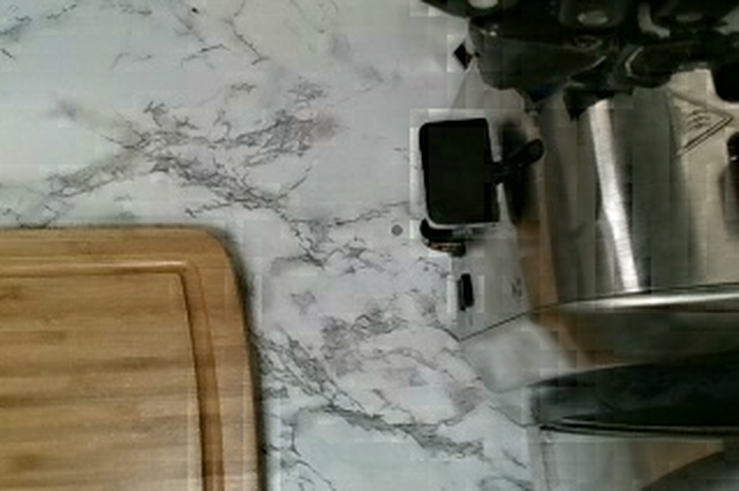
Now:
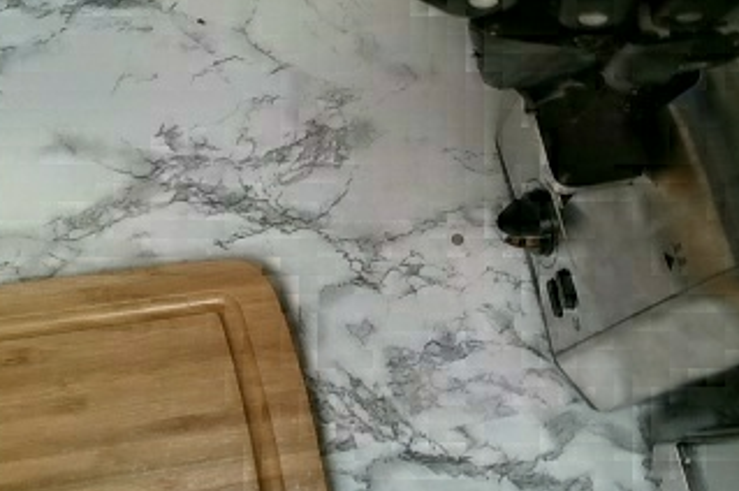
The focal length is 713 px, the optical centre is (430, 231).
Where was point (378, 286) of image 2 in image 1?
[323, 263]
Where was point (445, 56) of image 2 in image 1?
[410, 63]
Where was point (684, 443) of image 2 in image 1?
[547, 427]
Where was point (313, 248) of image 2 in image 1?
[270, 225]
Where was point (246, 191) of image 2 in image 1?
[218, 168]
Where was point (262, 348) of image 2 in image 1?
[214, 308]
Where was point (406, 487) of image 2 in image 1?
[325, 434]
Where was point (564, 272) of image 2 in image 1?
[466, 275]
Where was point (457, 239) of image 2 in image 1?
[397, 230]
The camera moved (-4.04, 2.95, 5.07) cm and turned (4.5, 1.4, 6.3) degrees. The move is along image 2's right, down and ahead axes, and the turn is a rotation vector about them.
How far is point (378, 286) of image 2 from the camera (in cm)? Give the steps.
Same point in image 1: (323, 263)
Lens distortion: small
With the camera's turn undone = (323, 263) rotated by (-4.5, -1.4, -6.3) degrees = (312, 332)
Parallax in x = 312 - 378 = -66 px
Pixels from centre = 312 - 430 = -118 px
Depth = (focal length × move right - pixels from centre × move ahead) / parallax = (713 × (-4.04) - (-118) × 5.07) / (-66) = (-2880.52 - (-598.26)) / (-66) = -2282.26 / (-66) = 34.6 cm
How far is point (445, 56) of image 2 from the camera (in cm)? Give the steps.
Same point in image 1: (410, 63)
Lens distortion: small
With the camera's turn undone = (410, 63) rotated by (-4.5, -1.4, -6.3) degrees = (378, 125)
Parallax in y = 125 - 56 = 69 px
Pixels from centre = 125 - 231 = -106 px
Depth = (focal length × move down - pixels from centre × move ahead) / parallax = (713 × 2.95 - (-106) × 5.07) / 69 = (2103.35 - (-537.42)) / 69 = 2640.77 / 69 = 38.3 cm
